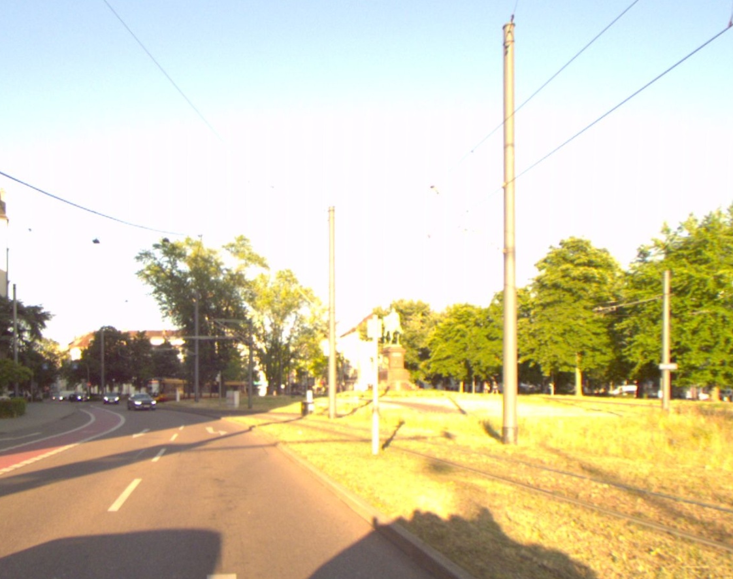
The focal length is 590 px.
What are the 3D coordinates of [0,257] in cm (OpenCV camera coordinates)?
(-3878, -402, 5727)

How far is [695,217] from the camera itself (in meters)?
58.6

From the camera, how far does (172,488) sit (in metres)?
9.48

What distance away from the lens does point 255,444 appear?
17.4m

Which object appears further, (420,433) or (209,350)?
(209,350)

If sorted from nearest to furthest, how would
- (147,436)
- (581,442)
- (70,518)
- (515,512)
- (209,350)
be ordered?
1. (70,518)
2. (515,512)
3. (581,442)
4. (147,436)
5. (209,350)

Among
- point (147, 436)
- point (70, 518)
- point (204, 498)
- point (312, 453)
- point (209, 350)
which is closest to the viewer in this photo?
point (70, 518)

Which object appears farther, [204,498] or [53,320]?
[53,320]

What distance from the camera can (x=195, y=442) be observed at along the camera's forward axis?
18.3m

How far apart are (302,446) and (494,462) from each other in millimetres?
5007

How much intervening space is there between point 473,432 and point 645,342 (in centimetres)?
4041

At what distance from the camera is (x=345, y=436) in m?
20.9

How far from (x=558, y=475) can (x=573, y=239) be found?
187 ft

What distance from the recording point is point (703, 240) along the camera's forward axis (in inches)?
2205

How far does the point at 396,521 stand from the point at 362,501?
4.12 ft

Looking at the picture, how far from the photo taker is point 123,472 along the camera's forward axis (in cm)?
1142

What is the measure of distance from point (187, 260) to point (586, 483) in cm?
6124

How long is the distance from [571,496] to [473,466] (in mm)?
3442

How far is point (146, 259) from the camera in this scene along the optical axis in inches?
2512

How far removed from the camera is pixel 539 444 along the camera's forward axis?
698 inches

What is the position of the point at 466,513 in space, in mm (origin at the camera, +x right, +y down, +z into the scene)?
(1195, 2827, 7703)

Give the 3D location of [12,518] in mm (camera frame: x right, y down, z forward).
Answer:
(-4775, 3039, 6850)

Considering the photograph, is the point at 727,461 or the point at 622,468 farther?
the point at 727,461
